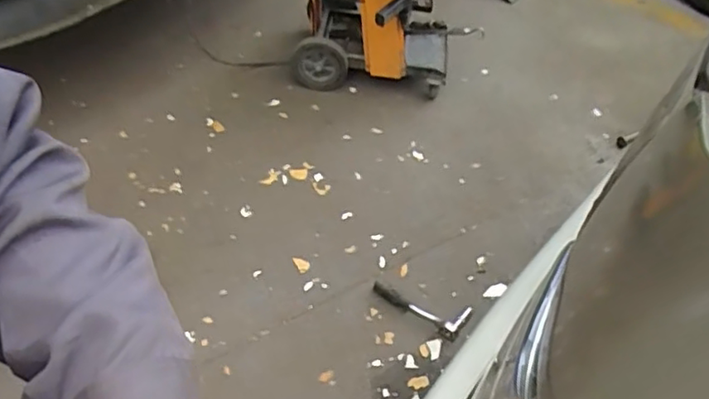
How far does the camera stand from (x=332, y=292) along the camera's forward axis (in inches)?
63.94

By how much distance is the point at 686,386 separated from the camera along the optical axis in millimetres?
312

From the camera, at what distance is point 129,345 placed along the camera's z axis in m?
0.309

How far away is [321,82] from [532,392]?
5.894ft

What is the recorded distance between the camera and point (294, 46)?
206.4 cm

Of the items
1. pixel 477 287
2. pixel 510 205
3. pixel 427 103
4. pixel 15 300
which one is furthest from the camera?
pixel 427 103

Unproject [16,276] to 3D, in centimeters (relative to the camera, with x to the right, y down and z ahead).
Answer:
(-17.9, 4.1, 32.5)

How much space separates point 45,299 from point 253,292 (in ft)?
4.272

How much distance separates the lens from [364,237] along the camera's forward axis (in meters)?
1.743

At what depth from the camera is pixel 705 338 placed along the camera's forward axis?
0.299 m

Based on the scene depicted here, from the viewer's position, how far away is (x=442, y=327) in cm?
153.6

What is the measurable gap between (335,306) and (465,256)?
396mm

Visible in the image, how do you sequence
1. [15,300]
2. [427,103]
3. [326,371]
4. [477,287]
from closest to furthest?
[15,300] → [326,371] → [477,287] → [427,103]

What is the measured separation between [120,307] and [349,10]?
1951 mm

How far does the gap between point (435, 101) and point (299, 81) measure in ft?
1.569

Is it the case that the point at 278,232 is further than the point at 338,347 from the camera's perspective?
Yes

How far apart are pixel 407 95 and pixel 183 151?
77.9 cm

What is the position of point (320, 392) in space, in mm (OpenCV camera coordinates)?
(-81, 455, 1440)

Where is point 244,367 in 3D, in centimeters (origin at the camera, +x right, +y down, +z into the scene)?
(-26.1, 40.1, 145.5)

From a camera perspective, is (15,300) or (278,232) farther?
(278,232)

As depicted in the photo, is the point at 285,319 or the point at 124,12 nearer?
the point at 285,319

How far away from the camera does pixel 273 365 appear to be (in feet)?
4.816

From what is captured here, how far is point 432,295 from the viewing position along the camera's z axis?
1.622 meters
